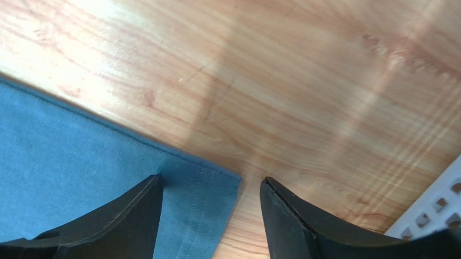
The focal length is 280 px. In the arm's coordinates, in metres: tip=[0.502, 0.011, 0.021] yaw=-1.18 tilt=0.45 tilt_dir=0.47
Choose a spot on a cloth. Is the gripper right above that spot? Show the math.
Cloth: at (37, 161)
Spot straight below the gripper: (211, 177)
Error right in the image: about -0.098 m
Error up in the image: about 0.008 m
Image right, in the arm's axes = (cos(yaw), sin(yaw)) = (cos(-1.18), sin(-1.18)) = (0.381, -0.925)
Image up, in the arm's axes = (-sin(yaw), cos(yaw)) = (0.925, 0.381)
Move = error right * image right + error up * image up = -0.098 * (0.381, -0.925) + 0.008 * (0.925, 0.381) = (-0.030, 0.094) m
New position = tip + move = (0.502, 0.011) + (-0.030, 0.094) = (0.472, 0.105) m
Length of the move = sqrt((-0.030)^2 + 0.094^2) = 0.099 m
Lined up (within 0.02 m)? 0.099 >= 0.02, so no
